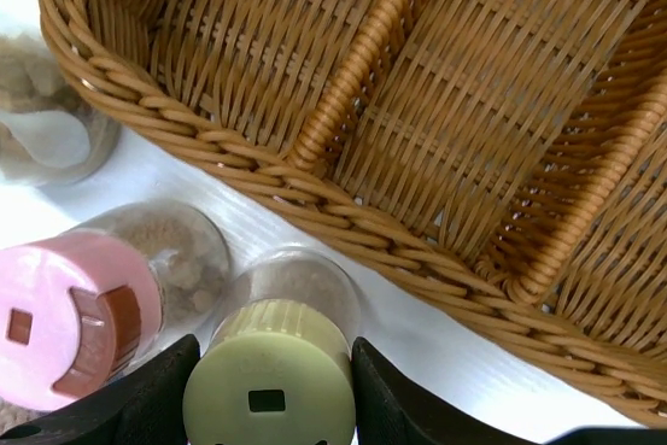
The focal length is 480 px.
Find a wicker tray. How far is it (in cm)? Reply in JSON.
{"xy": [471, 145], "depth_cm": 19.8}
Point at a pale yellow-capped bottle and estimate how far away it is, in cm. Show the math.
Location: (267, 398)
Endpoints: (196, 367), (350, 373)
Apparent span = √((350 - 196)² + (373 - 367)²) = 154 px
True span ≈ 3.8 cm
Depth = focal length × true span / apparent span = 480 × 3.8 / 154 = 11.8 cm
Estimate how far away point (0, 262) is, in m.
0.121
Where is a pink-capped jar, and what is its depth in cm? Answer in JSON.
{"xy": [63, 310], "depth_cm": 12.3}
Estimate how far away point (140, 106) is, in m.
0.154
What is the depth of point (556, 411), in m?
0.227
